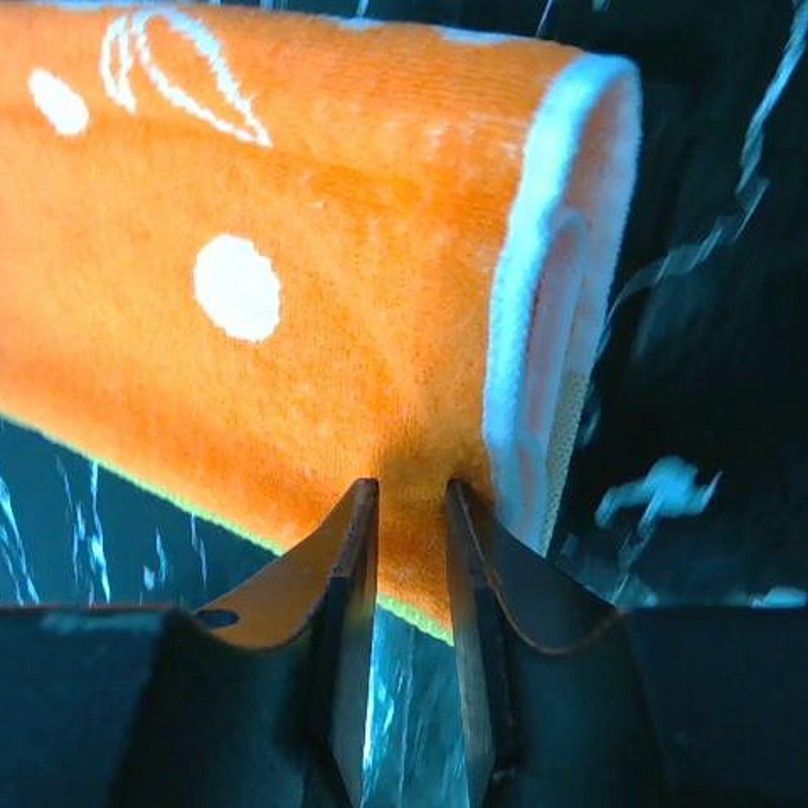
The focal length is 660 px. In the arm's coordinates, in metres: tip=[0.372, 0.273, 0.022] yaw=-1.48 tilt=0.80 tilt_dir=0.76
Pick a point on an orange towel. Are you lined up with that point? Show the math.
Orange towel: at (275, 256)
Where the gripper would land, going straight down: (411, 497)
Error right in the image ~ -0.029 m
Error up in the image ~ 0.052 m
Image right, in the arm's axes = (cos(yaw), sin(yaw)) = (cos(-1.48), sin(-1.48)) = (0.091, -0.996)
Image up, in the arm's axes = (-sin(yaw), cos(yaw)) = (0.996, 0.091)
Move = error right * image right + error up * image up = -0.029 * (0.091, -0.996) + 0.052 * (0.996, 0.091) = (0.049, 0.034) m
New position = tip + move = (0.372, 0.273) + (0.049, 0.034) = (0.421, 0.307) m
Length of the move = sqrt(0.049**2 + 0.034**2) = 0.060 m
Lined up (within 0.02 m)? 0.060 >= 0.02, so no
